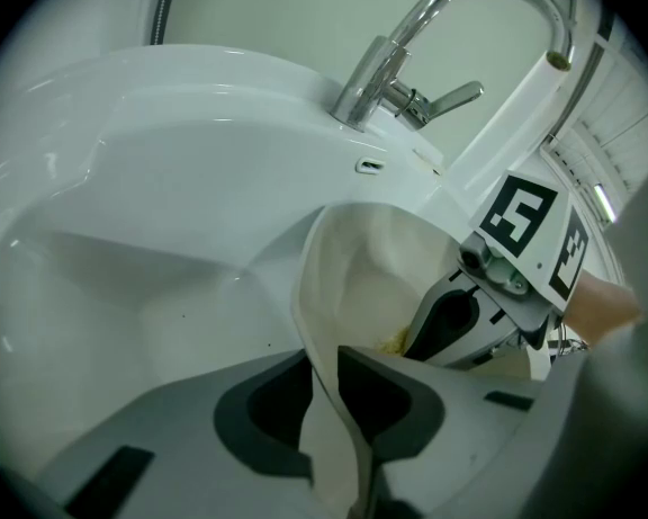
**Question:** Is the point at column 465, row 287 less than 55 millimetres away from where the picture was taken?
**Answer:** no

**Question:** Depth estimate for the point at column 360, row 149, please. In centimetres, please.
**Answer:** 15.0 centimetres

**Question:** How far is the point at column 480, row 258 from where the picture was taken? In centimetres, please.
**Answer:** 10.9 centimetres

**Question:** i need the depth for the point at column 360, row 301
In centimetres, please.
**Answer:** 20.5 centimetres

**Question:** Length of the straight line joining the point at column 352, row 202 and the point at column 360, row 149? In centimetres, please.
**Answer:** 6.3 centimetres

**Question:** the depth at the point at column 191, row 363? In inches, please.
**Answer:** 4.1 inches

